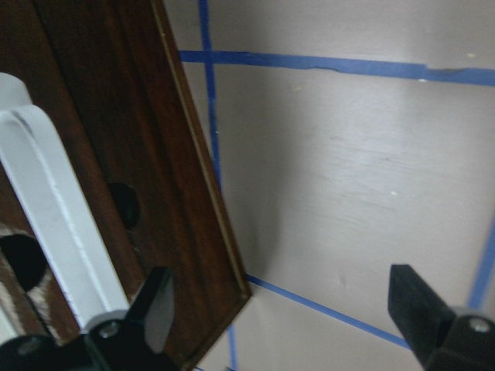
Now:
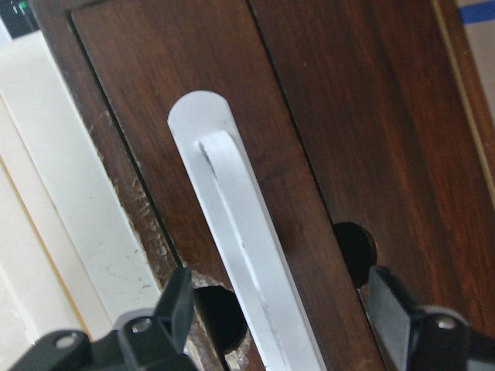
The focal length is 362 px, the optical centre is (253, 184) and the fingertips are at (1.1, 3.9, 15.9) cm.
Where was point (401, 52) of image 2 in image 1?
[146, 70]
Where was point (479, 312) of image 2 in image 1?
[202, 241]
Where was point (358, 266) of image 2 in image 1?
[128, 214]
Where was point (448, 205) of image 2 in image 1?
[179, 173]
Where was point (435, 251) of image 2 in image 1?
[174, 202]
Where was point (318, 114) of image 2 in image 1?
[94, 103]
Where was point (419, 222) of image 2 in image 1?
[163, 184]
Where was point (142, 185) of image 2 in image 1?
out of view
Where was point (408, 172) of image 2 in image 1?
[156, 150]
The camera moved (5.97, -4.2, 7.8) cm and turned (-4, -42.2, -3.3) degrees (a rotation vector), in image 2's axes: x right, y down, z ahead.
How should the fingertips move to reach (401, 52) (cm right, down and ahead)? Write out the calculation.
Same point in image 1: (146, 70)
Lens distortion: small
With the camera's turn undone = (146, 70) rotated by (4, 42.2, 3.3) degrees = (437, 33)
Shift in x = 437 - 401 = 36 px
Pixels from centre = 437 - 253 = 184 px
Depth = (focal length · move right - pixels from centre · move ahead) / shift = (362 · 5.97 - 184 · 7.8) / 36 = (2161.14 - 1435.2) / 36 = 725.94 / 36 = 20.2 cm
Right of the camera = (x - centre x) · depth / focal length = (401 - 253) · 20.2 / 362 = 8.3 cm
Down from the camera = (y - centre y) · depth / focal length = (52 - 184) · 20.2 / 362 = -7.4 cm
From the fingertips = (right, down, depth) - fingertips = (8.3, -7.4, 20.2) - (1.1, 3.9, 15.9) = (7.2, -11.3, 4.3) cm
Would closing now pinch that exact spot? no
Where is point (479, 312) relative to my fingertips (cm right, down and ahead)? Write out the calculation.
Same point in image 1: (202, 241)
Lens distortion: small
With the camera's turn undone = (202, 241) rotated by (4, 42.2, 3.3) degrees = (494, 228)
Shift in y = 228 - 312 = -84 px
Pixels from centre = 228 - 184 = 44 px
Depth = (focal length · move down - pixels from centre · move ahead) / shift = (362 · (-4.2) - 44 · 7.8) / (-84) = (-1520.4 - 343.2) / (-84) = -1863.6 / (-84) = 22.2 cm
Right of the camera = (x - centre x) · depth / focal length = (479 - 253) · 22.2 / 362 = 13.9 cm
Down from the camera = (y - centre y) · depth / focal length = (312 - 184) · 22.2 / 362 = 7.8 cm
From the fingertips = (right, down, depth) - fingertips = (13.9, 7.8, 22.2) - (1.1, 3.9, 15.9) = (12.8, 3.9, 6.3) cm
Would closing now pinch that exact spot? no
